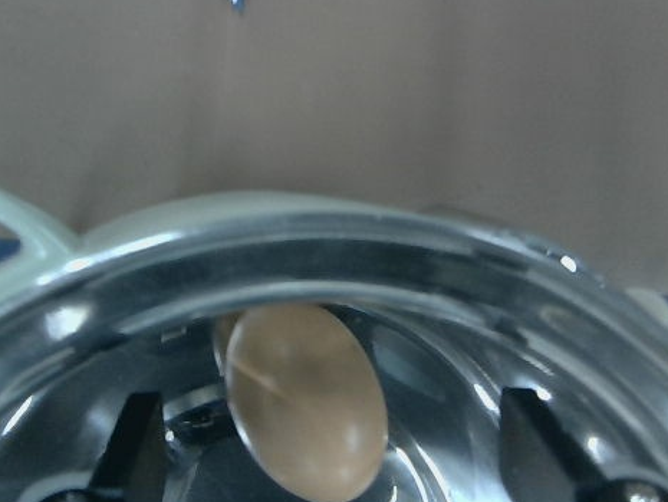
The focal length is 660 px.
> Tell me the along-axis distance from the gripper's tips to the egg at (306, 400). Report lengths in cm.
3.2 centimetres.
> Which way is the egg at (306, 400) from the fingertips, left or right, and how far in cm?
Left 0.4 centimetres.
